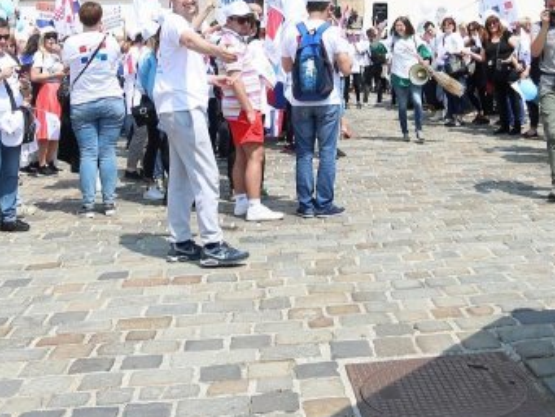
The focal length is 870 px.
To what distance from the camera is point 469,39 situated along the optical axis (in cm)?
1600

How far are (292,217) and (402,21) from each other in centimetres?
647

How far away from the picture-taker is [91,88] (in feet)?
28.1

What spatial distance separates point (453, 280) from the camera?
558 cm

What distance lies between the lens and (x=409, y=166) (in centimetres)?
1123

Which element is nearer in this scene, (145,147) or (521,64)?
(145,147)

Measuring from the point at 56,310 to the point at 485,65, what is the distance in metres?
11.4

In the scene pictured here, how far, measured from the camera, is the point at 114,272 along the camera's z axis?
6.50 meters

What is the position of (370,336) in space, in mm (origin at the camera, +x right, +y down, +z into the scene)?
(492, 668, 4577)

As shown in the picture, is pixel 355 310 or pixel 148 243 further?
pixel 148 243

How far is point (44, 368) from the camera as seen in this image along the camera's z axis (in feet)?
14.7

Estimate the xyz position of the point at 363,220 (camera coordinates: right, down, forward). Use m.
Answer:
(0.79, 0.11, 7.93)

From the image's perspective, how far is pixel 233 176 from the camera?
8.61 meters

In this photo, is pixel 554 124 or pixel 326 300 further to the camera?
pixel 554 124

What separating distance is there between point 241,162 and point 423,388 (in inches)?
193

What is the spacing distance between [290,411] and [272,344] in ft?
2.98

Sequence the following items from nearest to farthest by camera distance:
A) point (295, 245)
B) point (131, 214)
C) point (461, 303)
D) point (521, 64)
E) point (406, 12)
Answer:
point (461, 303)
point (295, 245)
point (131, 214)
point (521, 64)
point (406, 12)

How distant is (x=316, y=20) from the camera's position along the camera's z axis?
26.7ft

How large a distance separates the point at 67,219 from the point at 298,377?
5.39 meters

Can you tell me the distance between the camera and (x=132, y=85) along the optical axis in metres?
11.9

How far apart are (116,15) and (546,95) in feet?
19.5

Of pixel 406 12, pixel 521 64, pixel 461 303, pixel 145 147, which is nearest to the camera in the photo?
pixel 461 303

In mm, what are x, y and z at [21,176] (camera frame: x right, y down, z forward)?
(-3425, -459, 12449)
